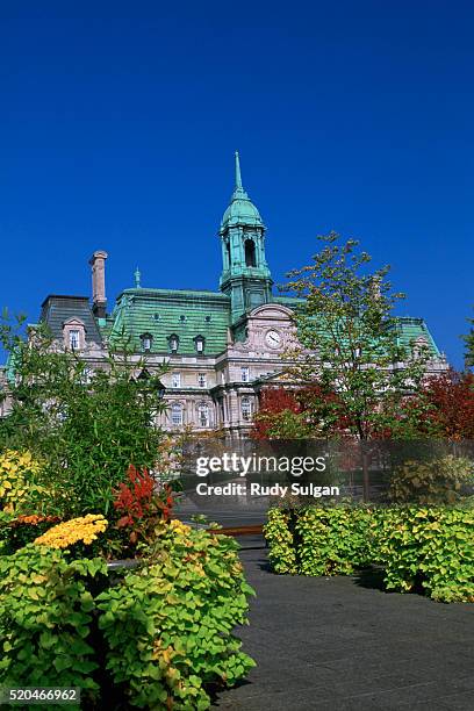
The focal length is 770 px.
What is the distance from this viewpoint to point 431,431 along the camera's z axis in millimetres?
19859

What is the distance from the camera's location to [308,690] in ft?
22.0

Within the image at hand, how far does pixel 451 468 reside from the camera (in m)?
12.2

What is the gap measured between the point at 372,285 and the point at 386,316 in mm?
971

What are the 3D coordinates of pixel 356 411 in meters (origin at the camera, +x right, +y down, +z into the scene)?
(2.98, 1.41, 19.25)

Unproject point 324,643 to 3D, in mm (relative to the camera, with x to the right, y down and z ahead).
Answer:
(981, 3214, 8594)

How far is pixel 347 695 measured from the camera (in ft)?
21.3

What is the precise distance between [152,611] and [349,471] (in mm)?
8597

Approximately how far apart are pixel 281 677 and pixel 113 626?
2.13m

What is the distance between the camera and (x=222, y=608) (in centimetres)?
633

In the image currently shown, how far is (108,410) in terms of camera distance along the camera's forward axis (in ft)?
25.1

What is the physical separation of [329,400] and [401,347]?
8.07 ft

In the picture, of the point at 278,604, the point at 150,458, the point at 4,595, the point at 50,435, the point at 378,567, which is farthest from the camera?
the point at 378,567

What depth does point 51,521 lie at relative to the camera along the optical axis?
7500 mm

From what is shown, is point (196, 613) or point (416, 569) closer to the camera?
point (196, 613)

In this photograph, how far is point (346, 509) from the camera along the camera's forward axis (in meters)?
14.2

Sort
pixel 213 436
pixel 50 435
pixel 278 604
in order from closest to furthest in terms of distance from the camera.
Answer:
pixel 50 435
pixel 278 604
pixel 213 436

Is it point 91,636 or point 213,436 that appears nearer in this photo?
point 91,636

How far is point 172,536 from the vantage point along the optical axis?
6.73 meters

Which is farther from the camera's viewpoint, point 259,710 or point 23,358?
point 23,358

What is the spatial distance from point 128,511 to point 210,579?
3.20ft

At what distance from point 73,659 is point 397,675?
314 centimetres

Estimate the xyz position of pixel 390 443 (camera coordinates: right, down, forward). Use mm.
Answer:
(2628, 1498, 13125)
